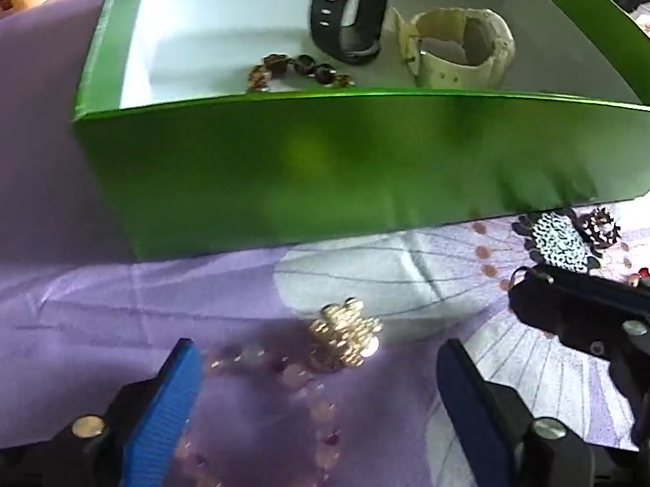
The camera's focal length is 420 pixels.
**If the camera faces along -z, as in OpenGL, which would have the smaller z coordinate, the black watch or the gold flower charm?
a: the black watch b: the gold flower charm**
a

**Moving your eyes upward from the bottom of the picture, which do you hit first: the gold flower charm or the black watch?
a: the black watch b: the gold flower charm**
b

